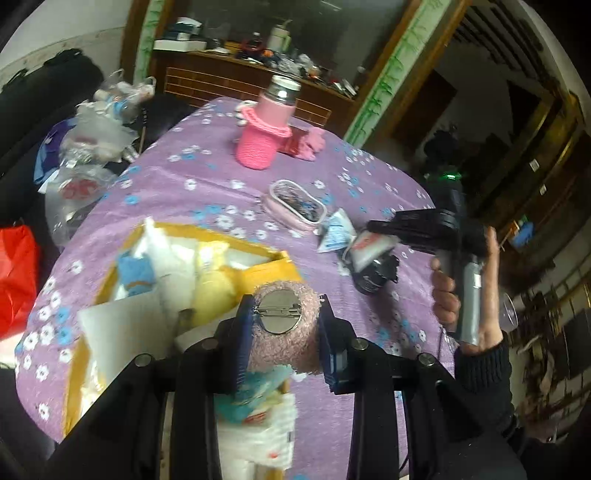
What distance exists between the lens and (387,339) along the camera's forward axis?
0.973ft

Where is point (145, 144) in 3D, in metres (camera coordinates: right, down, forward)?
(-0.610, -0.433, 0.804)

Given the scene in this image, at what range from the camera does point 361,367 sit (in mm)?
66

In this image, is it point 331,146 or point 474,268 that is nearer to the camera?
point 474,268

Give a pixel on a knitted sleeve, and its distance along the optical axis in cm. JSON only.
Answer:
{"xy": [264, 129], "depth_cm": 35.0}

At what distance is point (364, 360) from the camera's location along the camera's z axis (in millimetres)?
67

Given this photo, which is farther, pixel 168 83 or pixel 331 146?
pixel 168 83

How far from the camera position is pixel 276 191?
35.5 centimetres

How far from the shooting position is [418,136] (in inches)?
144.05

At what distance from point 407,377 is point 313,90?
1259 mm

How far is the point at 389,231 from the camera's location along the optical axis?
0.285 m

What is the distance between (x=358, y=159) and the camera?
2.184 feet

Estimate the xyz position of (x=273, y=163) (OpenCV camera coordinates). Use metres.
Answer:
(-0.022, -0.166, 0.463)

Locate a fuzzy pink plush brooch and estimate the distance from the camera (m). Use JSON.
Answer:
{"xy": [284, 325], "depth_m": 0.106}

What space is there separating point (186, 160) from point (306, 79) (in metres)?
0.967

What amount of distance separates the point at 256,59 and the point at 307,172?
919mm

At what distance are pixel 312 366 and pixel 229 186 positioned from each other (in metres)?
0.318

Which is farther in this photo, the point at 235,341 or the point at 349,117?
the point at 349,117

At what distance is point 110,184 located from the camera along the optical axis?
1.900 feet
